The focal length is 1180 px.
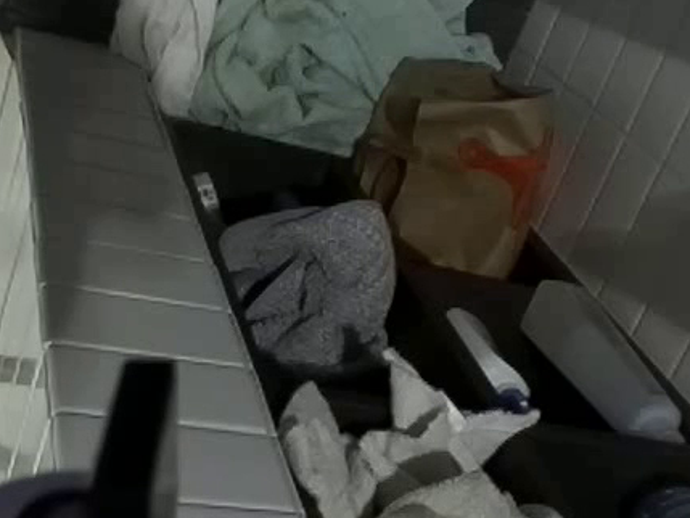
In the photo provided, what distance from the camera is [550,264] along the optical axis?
1.315m

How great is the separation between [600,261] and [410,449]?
0.513 metres

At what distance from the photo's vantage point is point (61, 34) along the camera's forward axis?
4.427ft

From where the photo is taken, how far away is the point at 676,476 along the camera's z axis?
101.1 cm

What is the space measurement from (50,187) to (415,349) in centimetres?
35.8

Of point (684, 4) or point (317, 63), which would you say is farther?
point (317, 63)

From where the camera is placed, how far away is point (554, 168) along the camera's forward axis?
4.549ft

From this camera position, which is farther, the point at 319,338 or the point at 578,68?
the point at 578,68

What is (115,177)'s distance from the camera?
3.339ft

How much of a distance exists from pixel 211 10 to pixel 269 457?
0.752 meters

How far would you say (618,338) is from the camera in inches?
45.33

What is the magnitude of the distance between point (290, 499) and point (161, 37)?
2.553 feet

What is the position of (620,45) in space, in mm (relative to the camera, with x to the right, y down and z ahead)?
(300, -233, 1318)

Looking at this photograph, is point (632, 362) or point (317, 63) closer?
point (632, 362)

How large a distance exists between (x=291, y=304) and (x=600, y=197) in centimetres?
44.1

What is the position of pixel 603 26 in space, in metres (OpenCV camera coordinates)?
(0.290, -0.261, 1.351)

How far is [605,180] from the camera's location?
128.8 cm

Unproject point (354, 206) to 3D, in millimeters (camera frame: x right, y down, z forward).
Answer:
(8, -48, 1087)

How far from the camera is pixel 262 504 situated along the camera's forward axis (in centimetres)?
65.7

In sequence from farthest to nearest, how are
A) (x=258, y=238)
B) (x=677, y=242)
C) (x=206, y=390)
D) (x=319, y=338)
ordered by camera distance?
(x=677, y=242), (x=258, y=238), (x=319, y=338), (x=206, y=390)

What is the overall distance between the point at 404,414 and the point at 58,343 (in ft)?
0.848

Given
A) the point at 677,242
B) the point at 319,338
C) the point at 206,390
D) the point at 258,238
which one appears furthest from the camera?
the point at 677,242

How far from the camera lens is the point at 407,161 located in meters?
1.278
